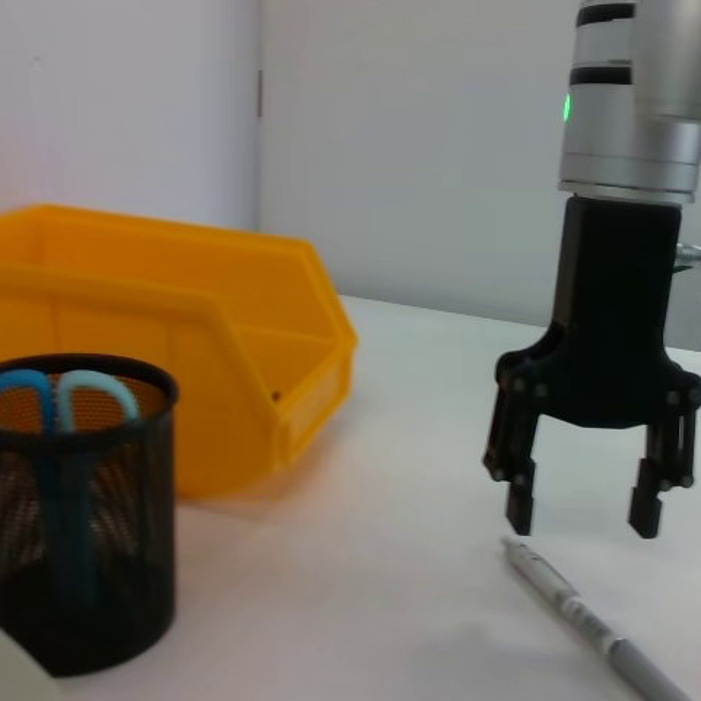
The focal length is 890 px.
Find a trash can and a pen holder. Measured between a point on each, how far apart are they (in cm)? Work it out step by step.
Trash can: at (183, 336), depth ≈ 43.5 cm
Pen holder: at (81, 541), depth ≈ 32.8 cm
Gap in the image plane ≈ 7.7 cm
Depth gap = 43.5 - 32.8 = 10.7 cm
Distance = sqrt(gap in the image plane^2 + depth gap^2) = sqrt(7.7^2 + 10.7^2) = 13.2 cm
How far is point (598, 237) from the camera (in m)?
0.333
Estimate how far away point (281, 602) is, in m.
0.403
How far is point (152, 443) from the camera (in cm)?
33.3
